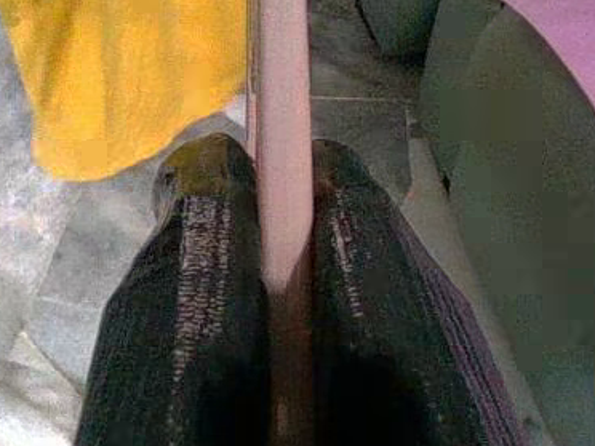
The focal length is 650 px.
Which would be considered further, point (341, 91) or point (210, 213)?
point (341, 91)

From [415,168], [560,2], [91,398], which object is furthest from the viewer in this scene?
[415,168]

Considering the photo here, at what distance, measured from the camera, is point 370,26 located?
106.7cm

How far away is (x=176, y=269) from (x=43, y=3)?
53.2 centimetres

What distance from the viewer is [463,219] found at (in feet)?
2.837

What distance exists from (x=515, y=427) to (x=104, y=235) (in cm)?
85.5

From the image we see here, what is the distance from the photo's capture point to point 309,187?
7.2 centimetres

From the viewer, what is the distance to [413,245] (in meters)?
0.070

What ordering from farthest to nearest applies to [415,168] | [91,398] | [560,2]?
1. [415,168]
2. [560,2]
3. [91,398]

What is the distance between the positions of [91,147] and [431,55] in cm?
47.3

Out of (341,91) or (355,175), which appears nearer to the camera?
(355,175)

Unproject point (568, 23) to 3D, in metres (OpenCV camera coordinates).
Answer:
(0.224, -0.166, 0.544)

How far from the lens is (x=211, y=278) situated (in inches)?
2.44

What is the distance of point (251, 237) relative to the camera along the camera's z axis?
69mm

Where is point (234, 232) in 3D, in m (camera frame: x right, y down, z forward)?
(-0.007, 0.001, 0.068)

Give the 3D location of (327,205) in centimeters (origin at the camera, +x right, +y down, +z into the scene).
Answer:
(0.3, -0.2, 7.2)

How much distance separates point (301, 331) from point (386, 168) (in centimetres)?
90.9

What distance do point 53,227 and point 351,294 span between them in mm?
871

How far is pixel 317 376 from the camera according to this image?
0.065m

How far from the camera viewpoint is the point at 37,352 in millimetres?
777

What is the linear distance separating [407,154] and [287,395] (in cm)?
94.4

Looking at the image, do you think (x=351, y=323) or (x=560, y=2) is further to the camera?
(x=560, y=2)

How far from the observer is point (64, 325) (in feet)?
2.622
